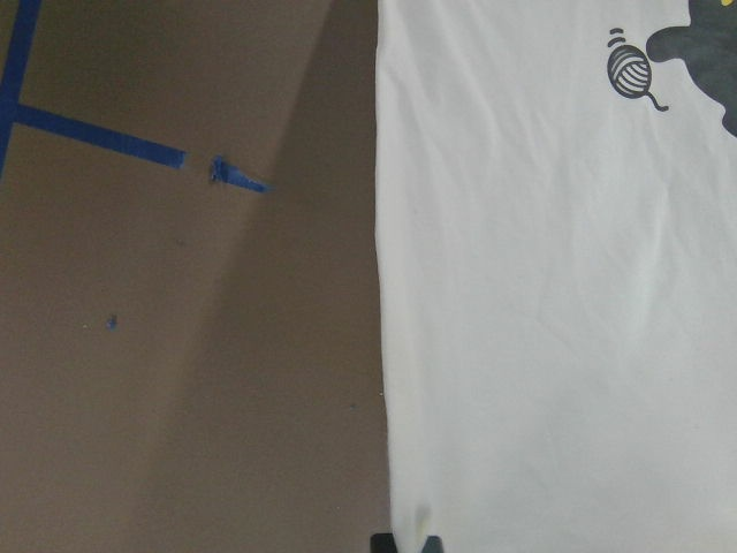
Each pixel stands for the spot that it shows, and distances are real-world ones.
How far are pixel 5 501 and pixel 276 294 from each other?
19.5cm

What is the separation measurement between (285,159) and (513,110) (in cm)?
13.2

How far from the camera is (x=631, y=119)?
31.4cm

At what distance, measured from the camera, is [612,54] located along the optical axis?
30.8 cm

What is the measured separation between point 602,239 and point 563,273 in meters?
0.03

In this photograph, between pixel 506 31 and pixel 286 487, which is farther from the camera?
pixel 286 487

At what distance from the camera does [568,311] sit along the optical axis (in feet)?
1.04

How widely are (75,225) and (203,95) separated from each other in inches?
3.87

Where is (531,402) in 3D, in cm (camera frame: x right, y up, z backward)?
(9.6, -7.3, -31.6)

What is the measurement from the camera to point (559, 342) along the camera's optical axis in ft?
1.05

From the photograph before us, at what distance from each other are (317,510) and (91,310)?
0.579 ft

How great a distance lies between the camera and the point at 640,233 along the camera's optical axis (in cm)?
32.2

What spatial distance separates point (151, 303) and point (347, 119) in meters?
0.15

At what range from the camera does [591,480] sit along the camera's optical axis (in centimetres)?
32.3

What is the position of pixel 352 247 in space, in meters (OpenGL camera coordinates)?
(-0.009, 0.019, -0.308)

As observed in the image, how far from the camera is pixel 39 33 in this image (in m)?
0.27

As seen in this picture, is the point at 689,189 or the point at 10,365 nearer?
the point at 10,365

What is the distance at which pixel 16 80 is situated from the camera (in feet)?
0.90

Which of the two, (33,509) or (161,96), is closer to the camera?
(161,96)

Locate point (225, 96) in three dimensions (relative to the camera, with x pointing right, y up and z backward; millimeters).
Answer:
(-78, 99, -289)

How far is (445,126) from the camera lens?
0.30 metres
